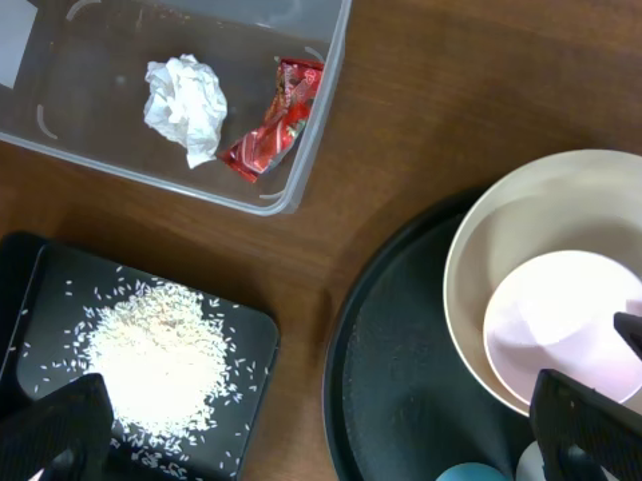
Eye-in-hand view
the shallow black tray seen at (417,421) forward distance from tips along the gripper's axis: 19.4 cm
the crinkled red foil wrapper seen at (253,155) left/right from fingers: 6.1 cm left
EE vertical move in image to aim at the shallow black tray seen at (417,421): Down
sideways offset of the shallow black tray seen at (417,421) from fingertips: 7.9 cm right
